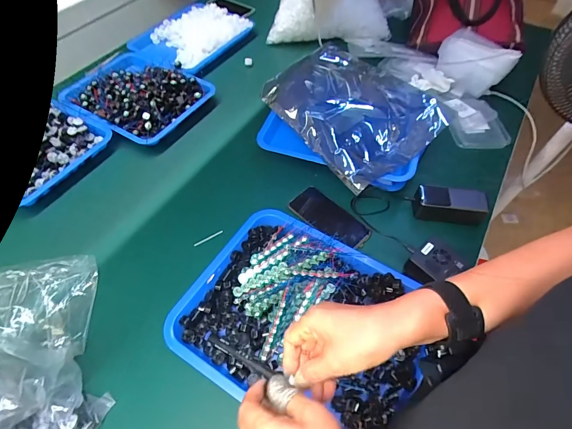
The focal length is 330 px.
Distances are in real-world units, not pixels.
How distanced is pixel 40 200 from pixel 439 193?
0.821 m

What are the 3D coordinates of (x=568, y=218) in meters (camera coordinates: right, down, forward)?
(1.278, 0.016, 1.514)

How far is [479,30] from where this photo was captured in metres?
0.861

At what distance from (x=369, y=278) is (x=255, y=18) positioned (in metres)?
0.888

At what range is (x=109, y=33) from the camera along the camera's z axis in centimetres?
78.6

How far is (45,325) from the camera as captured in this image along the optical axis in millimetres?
551

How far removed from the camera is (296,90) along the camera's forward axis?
0.760 metres

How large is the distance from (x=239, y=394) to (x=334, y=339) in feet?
0.754

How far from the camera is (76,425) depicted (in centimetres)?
44.6

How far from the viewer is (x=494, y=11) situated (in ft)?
3.001

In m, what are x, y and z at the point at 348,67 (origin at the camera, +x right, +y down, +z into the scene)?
(0.138, -0.322, 0.736)

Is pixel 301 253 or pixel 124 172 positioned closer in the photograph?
pixel 301 253

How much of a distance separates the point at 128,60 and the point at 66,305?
621mm

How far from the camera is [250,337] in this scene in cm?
52.9

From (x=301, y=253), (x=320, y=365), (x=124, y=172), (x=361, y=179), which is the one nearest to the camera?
(x=320, y=365)

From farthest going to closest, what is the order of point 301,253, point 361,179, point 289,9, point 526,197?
1. point 526,197
2. point 289,9
3. point 361,179
4. point 301,253

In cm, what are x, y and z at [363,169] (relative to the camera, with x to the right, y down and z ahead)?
(14.9, -8.6, 64.6)

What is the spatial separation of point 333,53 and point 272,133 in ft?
0.671

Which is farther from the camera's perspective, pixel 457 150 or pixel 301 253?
pixel 457 150

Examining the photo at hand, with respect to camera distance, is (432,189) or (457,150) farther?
(457,150)

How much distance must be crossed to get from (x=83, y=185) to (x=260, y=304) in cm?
53.8

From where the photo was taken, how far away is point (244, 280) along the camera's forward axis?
0.554 m

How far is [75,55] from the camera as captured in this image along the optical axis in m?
0.825
